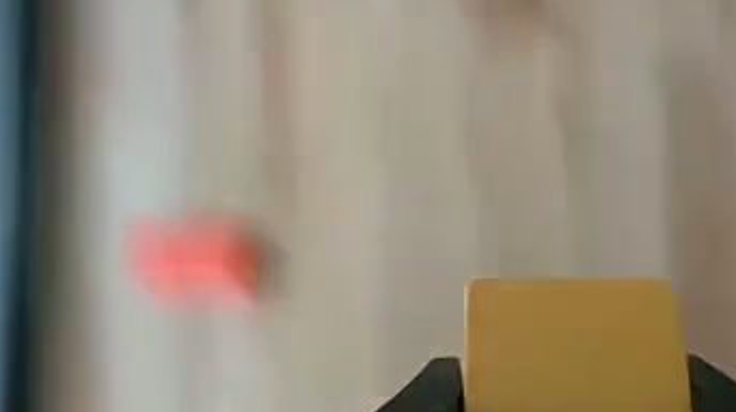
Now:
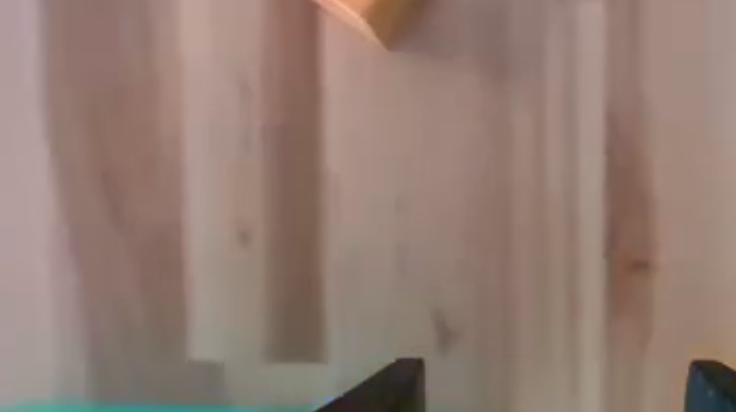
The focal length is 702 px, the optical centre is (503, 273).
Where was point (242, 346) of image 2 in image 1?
out of view
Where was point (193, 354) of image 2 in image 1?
out of view
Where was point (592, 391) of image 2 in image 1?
out of view
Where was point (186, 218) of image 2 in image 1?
out of view
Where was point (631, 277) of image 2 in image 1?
out of view
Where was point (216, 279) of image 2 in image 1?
out of view
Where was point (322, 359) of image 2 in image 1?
out of view
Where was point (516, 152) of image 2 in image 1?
out of view
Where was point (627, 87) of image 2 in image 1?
out of view
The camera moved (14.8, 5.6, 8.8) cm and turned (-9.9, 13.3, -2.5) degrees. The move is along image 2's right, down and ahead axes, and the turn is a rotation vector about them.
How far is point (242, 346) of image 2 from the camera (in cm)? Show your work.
Same point in image 1: out of view, so can't triangulate
Depth by eye: about 22.5 cm
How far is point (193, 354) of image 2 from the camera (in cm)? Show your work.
Same point in image 1: out of view, so can't triangulate
Depth by eye: about 22.5 cm
